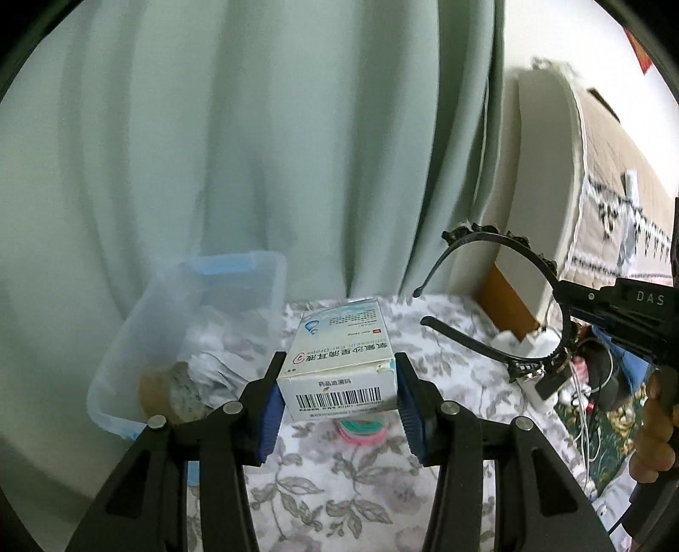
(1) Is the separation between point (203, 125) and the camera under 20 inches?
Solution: yes
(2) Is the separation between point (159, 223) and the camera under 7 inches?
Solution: no
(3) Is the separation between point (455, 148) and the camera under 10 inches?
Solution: no
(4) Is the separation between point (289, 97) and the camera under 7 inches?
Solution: no
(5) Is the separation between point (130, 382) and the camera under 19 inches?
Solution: yes
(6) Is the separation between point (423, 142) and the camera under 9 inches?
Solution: no
